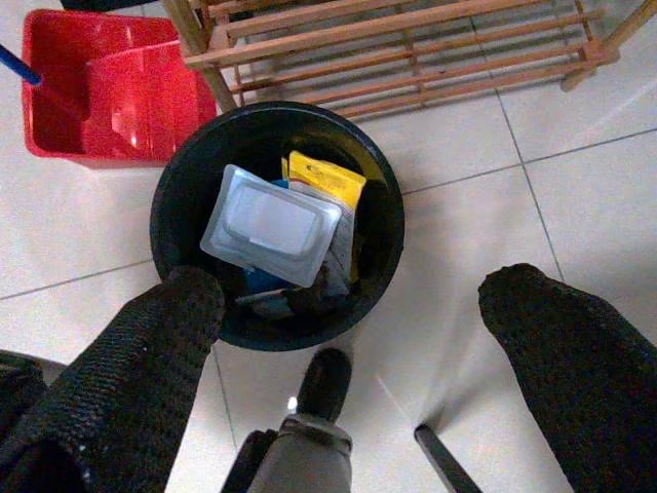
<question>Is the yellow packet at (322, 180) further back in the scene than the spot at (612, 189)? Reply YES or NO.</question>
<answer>NO</answer>
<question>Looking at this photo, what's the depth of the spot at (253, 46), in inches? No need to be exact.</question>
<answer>It's roughly 17 inches from the lens.</answer>
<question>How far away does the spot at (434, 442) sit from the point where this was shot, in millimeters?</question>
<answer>I'd say 560 millimeters.</answer>
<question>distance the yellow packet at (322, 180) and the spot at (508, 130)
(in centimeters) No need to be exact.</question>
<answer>35 centimeters</answer>
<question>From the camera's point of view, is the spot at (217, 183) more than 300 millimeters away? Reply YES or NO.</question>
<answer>YES</answer>
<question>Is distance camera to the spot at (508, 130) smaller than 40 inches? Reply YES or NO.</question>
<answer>YES</answer>
